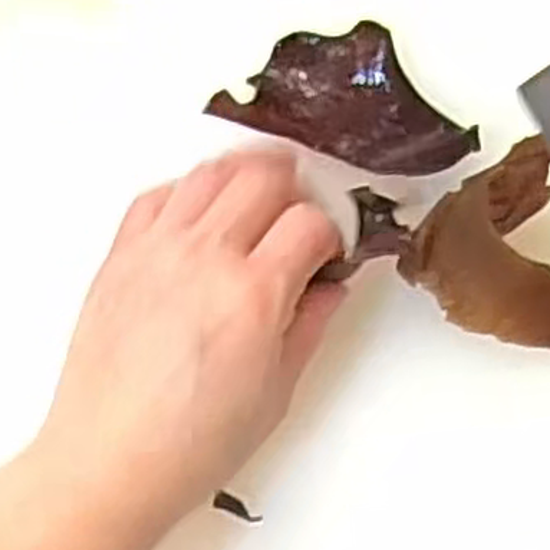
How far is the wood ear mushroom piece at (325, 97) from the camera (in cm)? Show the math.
Edge pixels: (204, 108), (478, 148)
Real size ~ 10.3 cm
Size in pixels = sqrt((478 - 204)**2 + (148 - 108)**2) = 277 px
Focal length ~ 1020 px
Distance = focal length * real size / size in pixels = 1020 * 10.3 / 277 = 37.9 cm
